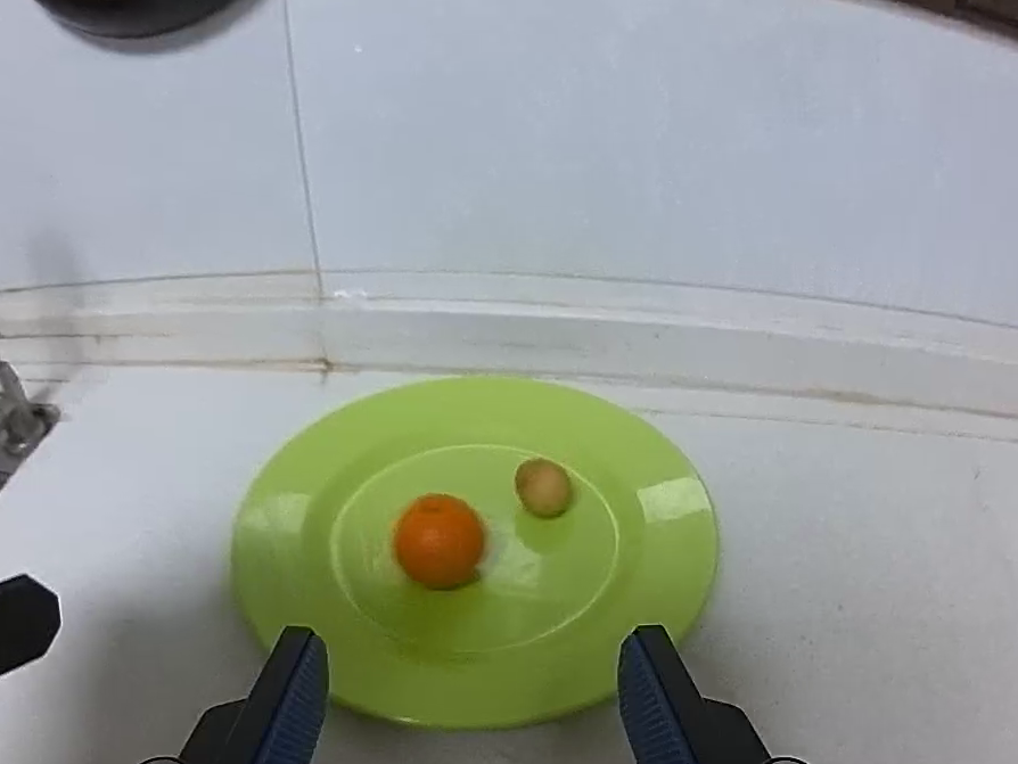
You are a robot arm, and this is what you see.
(1) Is it false that the small orange fruit at 440,541 is smaller than the green plate at 509,648 in real life?
Solution: no
(2) Which is less likely to get stuck when fed through a small hole, the green plate at 509,648 or the small orange fruit at 440,541?
Solution: the small orange fruit
